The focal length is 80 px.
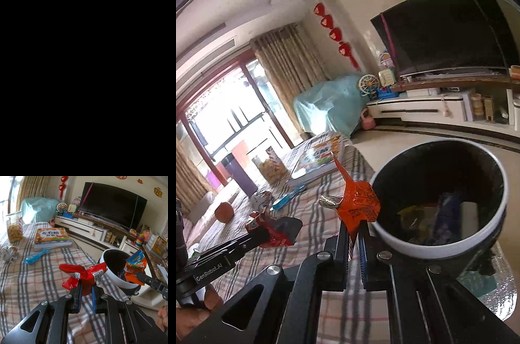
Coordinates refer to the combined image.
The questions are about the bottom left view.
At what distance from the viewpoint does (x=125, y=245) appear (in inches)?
47.06

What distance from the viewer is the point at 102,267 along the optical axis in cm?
11.6

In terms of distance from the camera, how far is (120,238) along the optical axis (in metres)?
1.400

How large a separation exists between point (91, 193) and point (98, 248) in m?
1.135

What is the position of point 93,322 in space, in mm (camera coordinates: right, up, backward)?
(20, -137, -133)

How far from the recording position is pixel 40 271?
206mm

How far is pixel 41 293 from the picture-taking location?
160 millimetres

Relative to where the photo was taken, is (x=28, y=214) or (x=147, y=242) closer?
(x=147, y=242)

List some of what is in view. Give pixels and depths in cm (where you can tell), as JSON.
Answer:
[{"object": "TV", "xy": [113, 210], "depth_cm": 116.1}, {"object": "checked tablecloth", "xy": [18, 286]}, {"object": "white bin", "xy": [118, 280], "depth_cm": 22.1}, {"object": "low white cabinet", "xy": [84, 230], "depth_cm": 142.5}, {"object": "crumpled white packet", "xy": [8, 253]}, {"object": "blue wrapper", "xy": [36, 256], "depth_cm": 22.3}]

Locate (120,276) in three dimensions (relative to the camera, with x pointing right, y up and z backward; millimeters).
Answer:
(149, -70, -302)

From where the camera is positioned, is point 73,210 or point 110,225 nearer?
point 110,225

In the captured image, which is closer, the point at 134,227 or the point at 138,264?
the point at 138,264

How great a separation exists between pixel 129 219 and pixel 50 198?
2052 millimetres

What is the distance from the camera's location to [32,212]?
47.31 inches

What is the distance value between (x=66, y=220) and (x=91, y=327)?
1.718 meters

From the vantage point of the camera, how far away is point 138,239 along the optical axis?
1065 millimetres

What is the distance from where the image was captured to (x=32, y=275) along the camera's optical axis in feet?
0.618

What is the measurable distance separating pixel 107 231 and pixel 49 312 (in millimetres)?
1441
